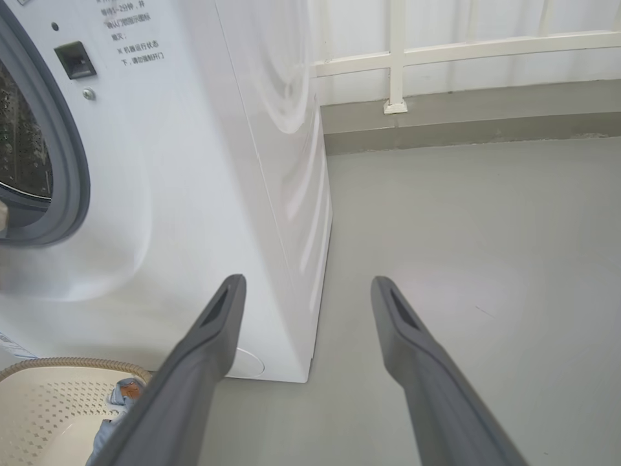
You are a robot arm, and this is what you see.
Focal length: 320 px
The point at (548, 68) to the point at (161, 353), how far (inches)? Best guess: 48.4 in.
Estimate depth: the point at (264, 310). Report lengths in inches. That's 13.0 in.
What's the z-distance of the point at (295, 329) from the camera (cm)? Roughly 39.2 cm from the viewpoint.
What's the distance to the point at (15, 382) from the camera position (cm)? Around 39.2 cm.
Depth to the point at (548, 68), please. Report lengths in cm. Estimated at 92.7 cm.
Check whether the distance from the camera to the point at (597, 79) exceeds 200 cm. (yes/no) No
